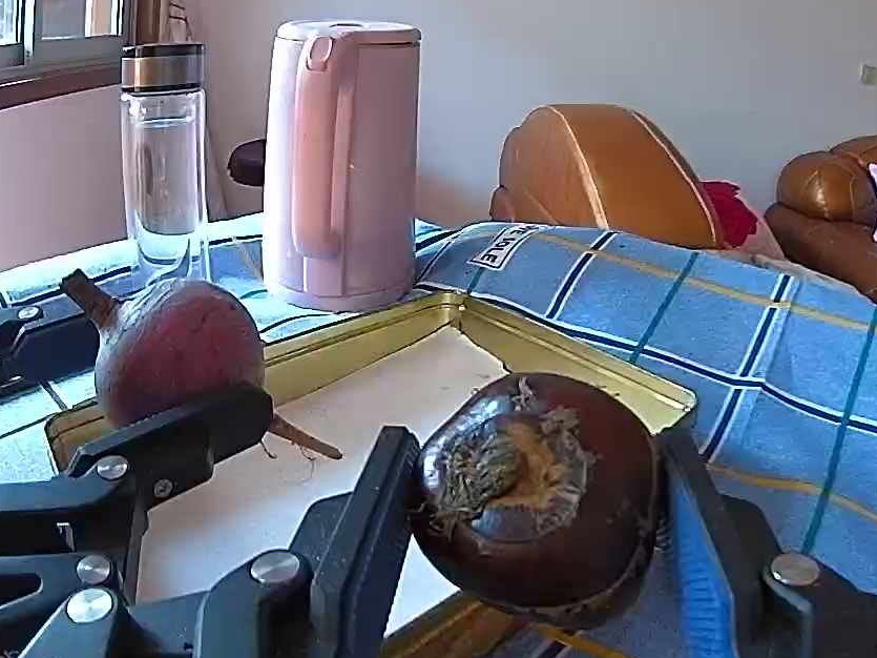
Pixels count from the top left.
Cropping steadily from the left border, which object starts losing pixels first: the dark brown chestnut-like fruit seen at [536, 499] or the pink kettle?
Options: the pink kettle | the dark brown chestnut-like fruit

the pink kettle

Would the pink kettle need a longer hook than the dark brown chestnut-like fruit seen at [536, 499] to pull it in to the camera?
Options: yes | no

yes

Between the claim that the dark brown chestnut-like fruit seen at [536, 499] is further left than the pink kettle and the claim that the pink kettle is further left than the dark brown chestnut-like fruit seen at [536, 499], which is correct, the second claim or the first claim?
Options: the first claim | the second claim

the second claim

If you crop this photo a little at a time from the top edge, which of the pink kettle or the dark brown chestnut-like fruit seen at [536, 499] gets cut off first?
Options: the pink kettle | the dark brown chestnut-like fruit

the pink kettle

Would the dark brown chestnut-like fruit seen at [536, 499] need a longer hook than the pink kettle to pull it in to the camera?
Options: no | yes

no

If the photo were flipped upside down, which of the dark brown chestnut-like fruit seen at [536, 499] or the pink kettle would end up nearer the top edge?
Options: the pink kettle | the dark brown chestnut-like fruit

the dark brown chestnut-like fruit

